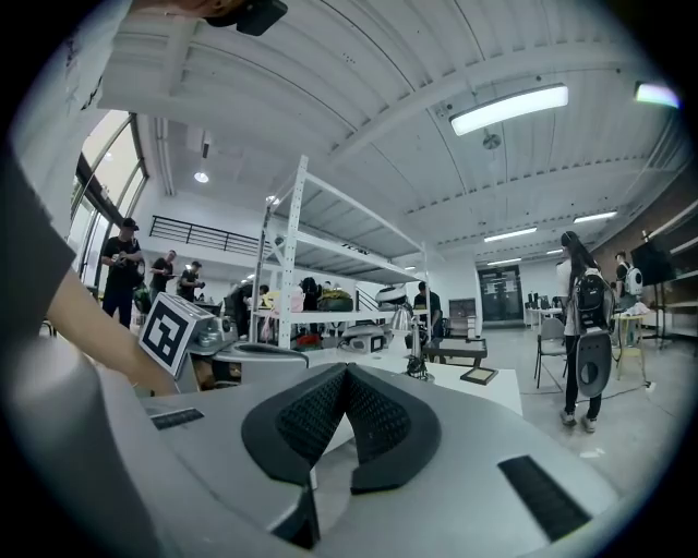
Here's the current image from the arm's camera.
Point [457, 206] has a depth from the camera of 238 cm.
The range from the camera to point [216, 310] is 291 cm.
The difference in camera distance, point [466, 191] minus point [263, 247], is 100 cm.
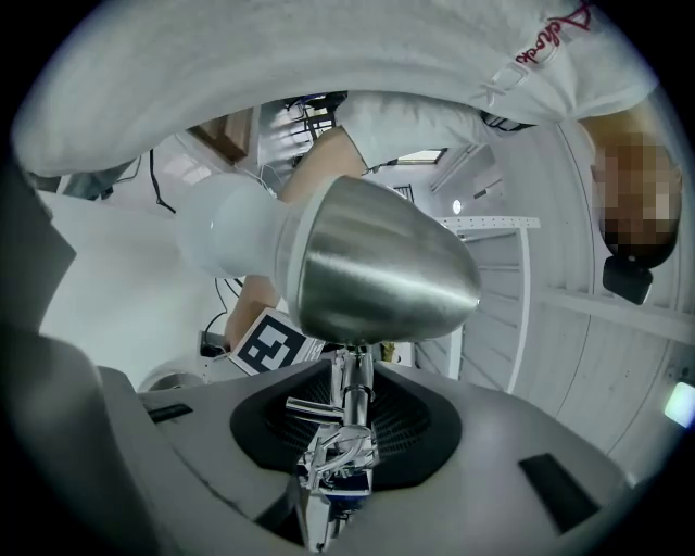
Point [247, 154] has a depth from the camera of 114 cm.
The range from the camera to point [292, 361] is 13 cm.
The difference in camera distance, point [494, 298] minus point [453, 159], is -355 cm.
